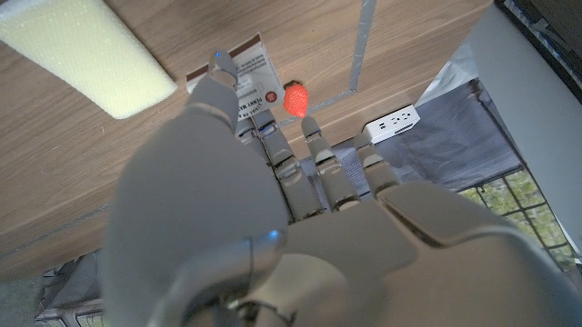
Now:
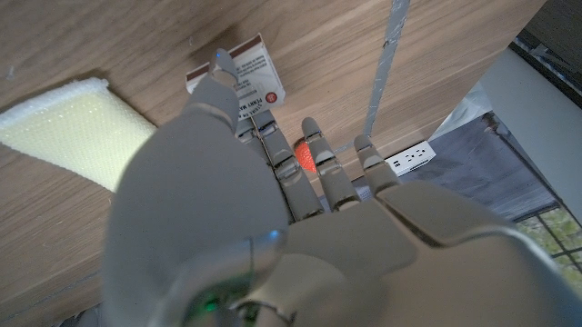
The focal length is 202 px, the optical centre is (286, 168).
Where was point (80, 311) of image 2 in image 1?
[79, 255]
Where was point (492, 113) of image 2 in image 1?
[477, 80]
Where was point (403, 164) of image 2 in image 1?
[388, 127]
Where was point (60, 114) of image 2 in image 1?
[53, 12]
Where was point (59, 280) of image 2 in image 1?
[58, 215]
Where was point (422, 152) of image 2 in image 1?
[407, 115]
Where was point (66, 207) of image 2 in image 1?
[62, 130]
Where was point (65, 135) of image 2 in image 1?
[58, 37]
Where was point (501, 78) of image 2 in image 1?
[499, 53]
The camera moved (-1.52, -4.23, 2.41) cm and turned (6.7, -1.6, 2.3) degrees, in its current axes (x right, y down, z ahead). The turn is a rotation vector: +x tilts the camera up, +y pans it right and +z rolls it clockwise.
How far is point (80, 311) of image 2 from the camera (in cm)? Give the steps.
In image 1: (79, 255)
Lens distortion: small, but non-square pixels can throw off triangulation
Depth ≈ 69.5 cm
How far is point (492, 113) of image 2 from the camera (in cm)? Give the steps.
In image 1: (477, 80)
Lens distortion: small, but non-square pixels can throw off triangulation
Depth ≈ 52.5 cm
